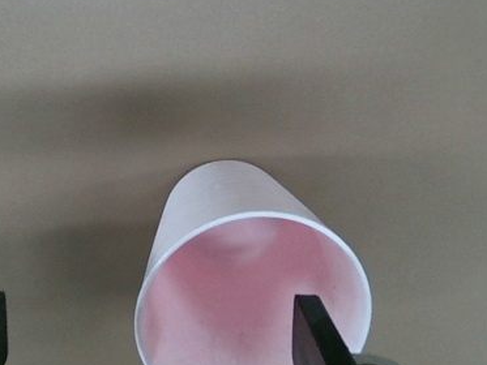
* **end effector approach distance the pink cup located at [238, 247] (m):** 0.075
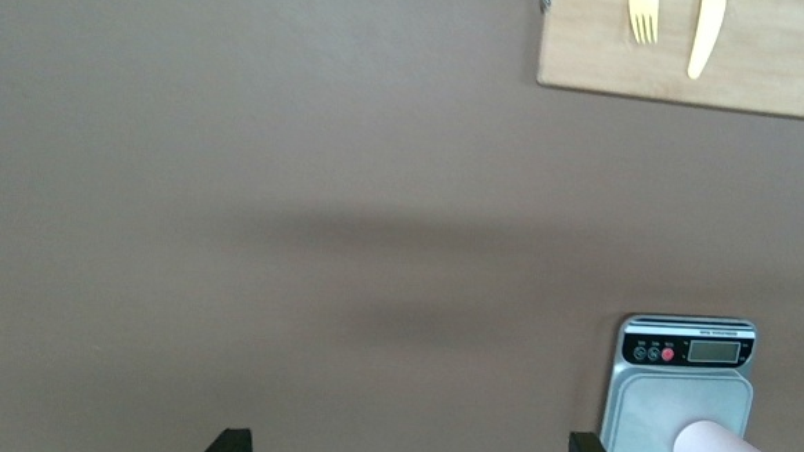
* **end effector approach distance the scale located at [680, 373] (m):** 0.341
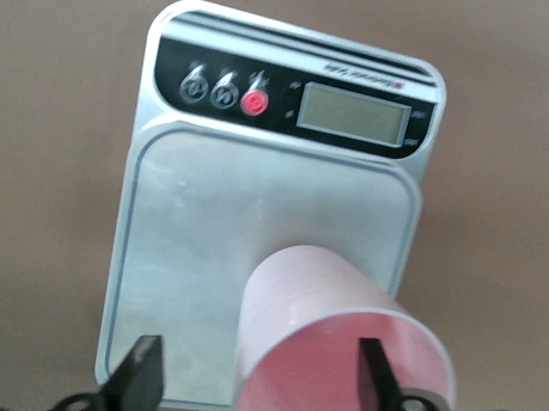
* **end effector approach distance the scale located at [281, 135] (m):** 0.067
